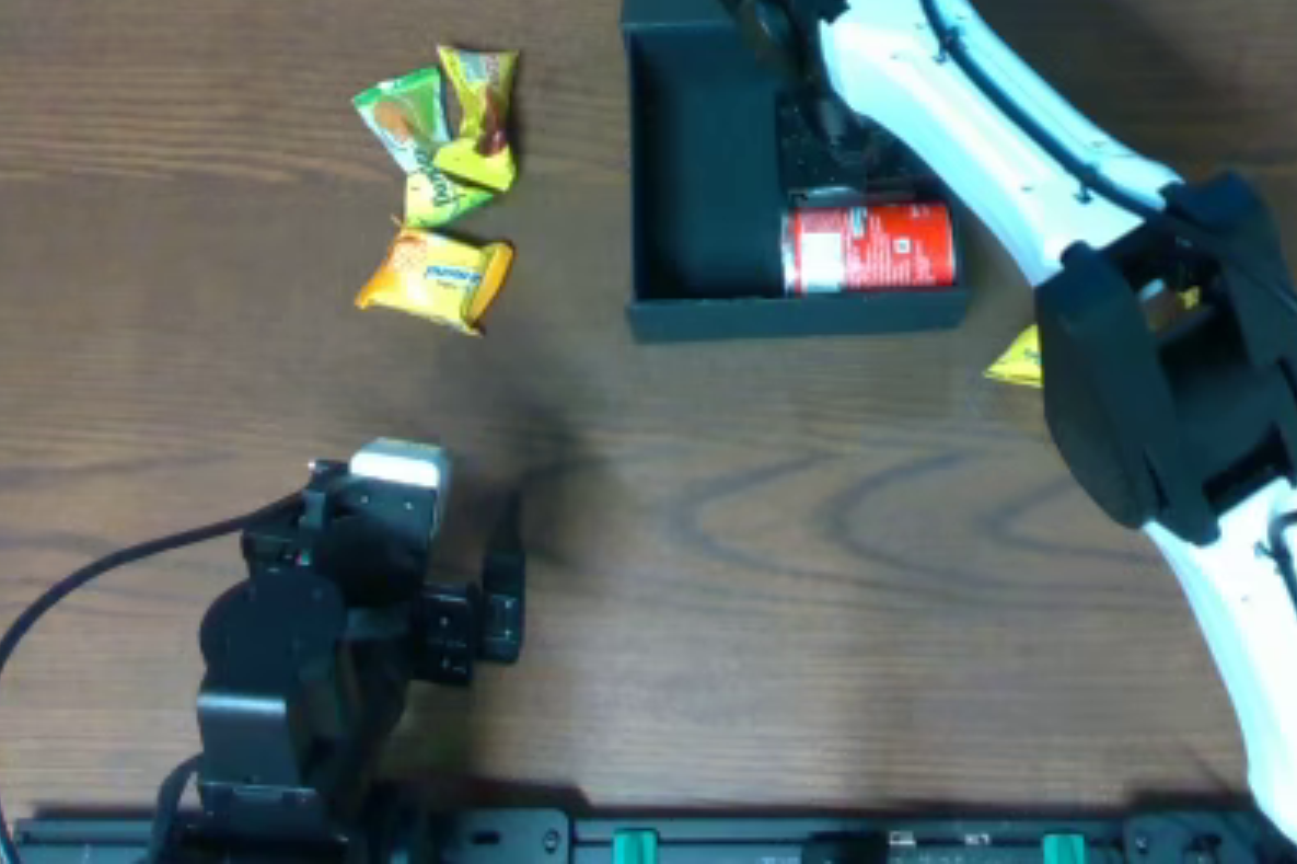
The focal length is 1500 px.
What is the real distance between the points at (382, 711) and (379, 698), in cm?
0.6
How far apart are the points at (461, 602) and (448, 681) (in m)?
0.061
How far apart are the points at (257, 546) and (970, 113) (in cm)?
41.0
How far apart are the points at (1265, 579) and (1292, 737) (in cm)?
8.3
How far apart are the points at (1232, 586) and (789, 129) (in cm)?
36.9
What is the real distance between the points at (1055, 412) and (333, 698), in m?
0.316
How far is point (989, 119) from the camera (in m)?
0.599
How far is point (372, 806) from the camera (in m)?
0.689
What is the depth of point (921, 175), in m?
0.827
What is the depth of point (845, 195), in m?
0.838
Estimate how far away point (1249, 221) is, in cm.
54.8
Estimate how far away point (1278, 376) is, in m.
0.582
